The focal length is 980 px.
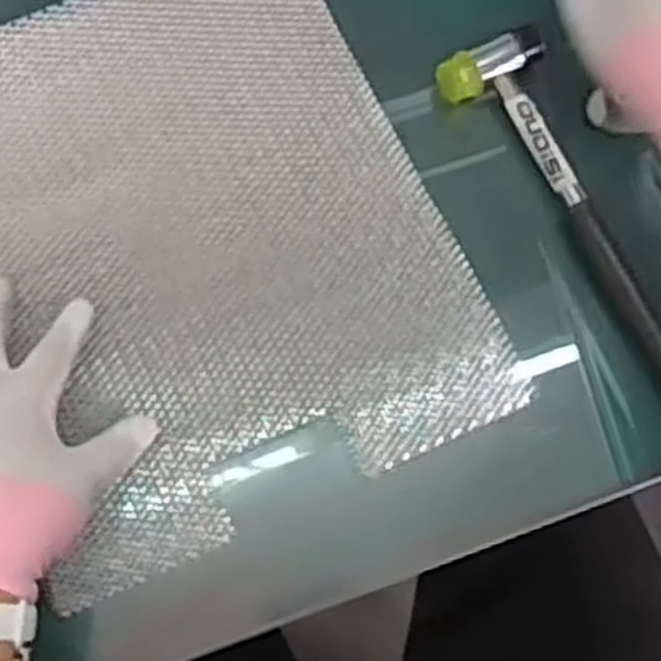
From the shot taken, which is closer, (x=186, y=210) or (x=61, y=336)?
(x=61, y=336)

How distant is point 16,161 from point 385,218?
214 mm

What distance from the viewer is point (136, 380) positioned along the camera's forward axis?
53.3 centimetres

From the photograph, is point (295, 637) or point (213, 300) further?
point (295, 637)

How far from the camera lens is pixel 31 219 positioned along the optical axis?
0.555 m

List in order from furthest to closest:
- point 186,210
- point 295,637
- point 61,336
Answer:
point 295,637 → point 186,210 → point 61,336

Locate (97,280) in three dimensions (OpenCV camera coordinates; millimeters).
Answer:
(-131, -28, 549)

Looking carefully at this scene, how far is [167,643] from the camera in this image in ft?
1.868

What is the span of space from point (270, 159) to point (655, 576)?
1.399ft

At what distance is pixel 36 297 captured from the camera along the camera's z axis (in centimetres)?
53.9

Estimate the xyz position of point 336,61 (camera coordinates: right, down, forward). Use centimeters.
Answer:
(0.3, -15.7, 58.6)

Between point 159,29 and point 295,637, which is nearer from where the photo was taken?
point 159,29

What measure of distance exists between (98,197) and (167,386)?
121 mm

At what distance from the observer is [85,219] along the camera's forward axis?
56.0 cm

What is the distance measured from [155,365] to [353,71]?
0.679ft

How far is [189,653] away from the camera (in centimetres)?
57.1

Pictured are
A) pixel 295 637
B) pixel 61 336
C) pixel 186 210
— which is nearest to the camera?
pixel 61 336

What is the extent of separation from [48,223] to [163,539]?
0.192m

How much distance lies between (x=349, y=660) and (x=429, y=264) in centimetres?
76.1

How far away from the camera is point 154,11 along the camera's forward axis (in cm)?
59.2

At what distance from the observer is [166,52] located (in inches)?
23.07

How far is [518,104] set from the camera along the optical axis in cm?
57.2

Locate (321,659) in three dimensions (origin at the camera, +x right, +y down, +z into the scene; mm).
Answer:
(-11, 399, 1180)
